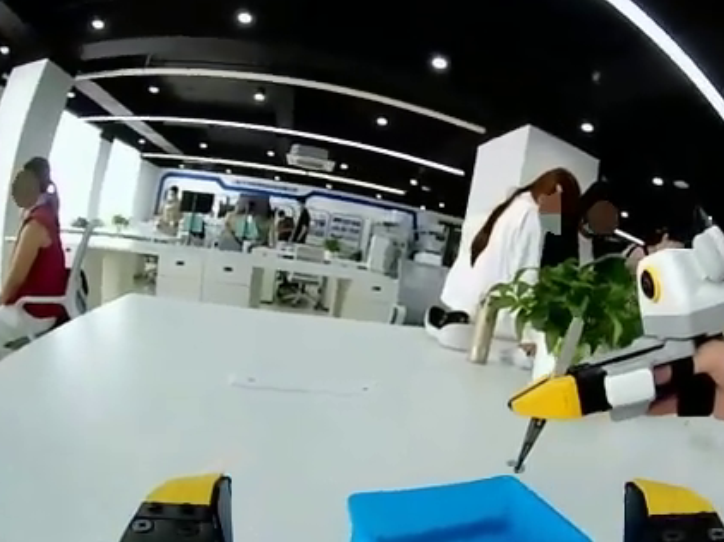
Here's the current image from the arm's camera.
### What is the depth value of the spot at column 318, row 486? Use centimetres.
32.2 cm

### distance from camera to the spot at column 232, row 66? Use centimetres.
304.6 cm

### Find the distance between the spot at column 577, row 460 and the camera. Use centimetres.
39.5 cm

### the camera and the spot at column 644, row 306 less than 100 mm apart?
nope

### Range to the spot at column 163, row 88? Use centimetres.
355.3 cm

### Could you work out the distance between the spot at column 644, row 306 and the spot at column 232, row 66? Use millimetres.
3853 mm

